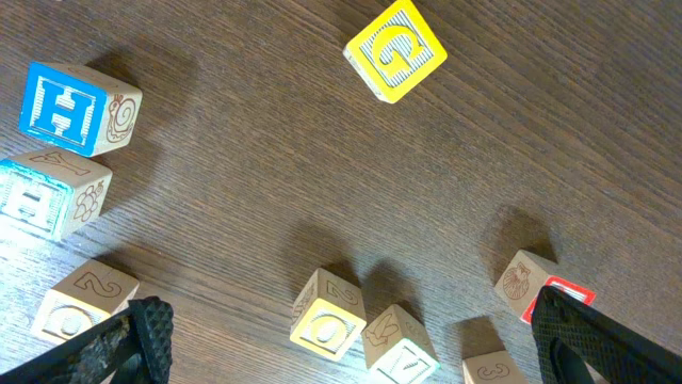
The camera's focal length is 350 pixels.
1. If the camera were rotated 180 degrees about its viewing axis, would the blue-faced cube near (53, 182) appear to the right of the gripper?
Yes
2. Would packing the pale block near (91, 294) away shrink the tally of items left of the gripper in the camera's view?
Yes
